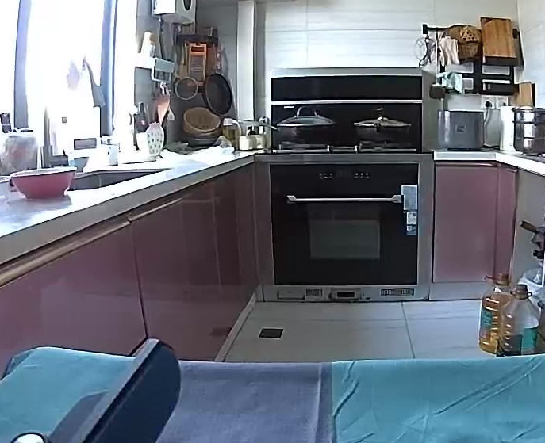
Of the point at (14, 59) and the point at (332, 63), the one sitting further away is the point at (332, 63).
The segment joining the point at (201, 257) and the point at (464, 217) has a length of 1.4 m.
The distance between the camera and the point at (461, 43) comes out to 2.6 m.
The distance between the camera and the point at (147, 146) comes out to 2.3 m.
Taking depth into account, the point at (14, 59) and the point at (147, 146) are 0.9 m apart.
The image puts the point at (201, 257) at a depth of 1.7 m.
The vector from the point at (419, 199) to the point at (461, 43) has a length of 1.1 m.
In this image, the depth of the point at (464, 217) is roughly 2.3 m.
